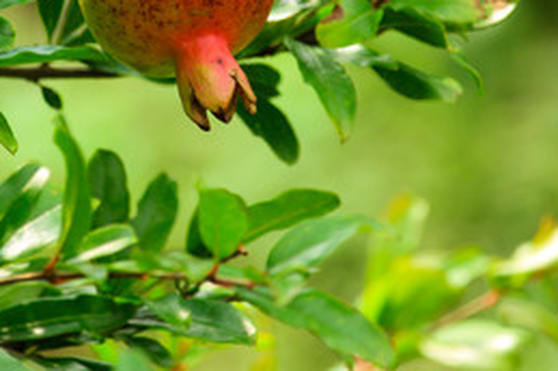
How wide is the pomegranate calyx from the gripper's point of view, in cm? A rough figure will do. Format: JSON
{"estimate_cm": 2}
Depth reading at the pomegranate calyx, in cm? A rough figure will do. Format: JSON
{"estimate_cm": 59}
